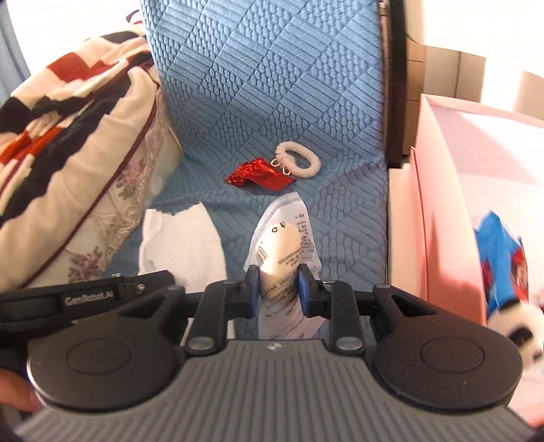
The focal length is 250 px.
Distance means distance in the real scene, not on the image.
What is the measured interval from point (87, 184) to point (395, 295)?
0.366 meters

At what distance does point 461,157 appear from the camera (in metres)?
0.288

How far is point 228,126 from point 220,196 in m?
0.127

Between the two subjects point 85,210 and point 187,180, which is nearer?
point 85,210

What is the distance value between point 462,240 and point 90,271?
1.411 ft

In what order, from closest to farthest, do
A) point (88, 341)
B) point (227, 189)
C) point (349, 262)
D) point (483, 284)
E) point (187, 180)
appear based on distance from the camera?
1. point (88, 341)
2. point (483, 284)
3. point (349, 262)
4. point (227, 189)
5. point (187, 180)

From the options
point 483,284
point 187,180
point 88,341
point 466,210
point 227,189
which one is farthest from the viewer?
point 187,180

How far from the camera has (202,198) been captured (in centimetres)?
35.5

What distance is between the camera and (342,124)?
34.6cm

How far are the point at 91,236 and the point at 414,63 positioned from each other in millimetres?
913

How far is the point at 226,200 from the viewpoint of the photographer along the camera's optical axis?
0.348 metres

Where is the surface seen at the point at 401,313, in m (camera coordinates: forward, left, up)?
(0.066, -0.038, -0.032)

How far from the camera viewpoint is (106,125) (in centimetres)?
30.7

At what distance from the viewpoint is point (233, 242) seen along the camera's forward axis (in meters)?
0.305

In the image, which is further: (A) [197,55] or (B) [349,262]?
(A) [197,55]

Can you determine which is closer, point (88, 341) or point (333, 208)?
point (88, 341)

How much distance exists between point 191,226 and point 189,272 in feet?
0.245

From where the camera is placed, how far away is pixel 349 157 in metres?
0.367

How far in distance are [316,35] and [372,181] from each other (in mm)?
213

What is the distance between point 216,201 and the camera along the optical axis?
351 mm

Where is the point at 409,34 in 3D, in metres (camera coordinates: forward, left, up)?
(0.226, -0.167, 0.216)

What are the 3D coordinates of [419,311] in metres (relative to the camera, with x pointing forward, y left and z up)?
(0.069, -0.047, -0.034)

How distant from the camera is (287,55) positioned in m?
0.300
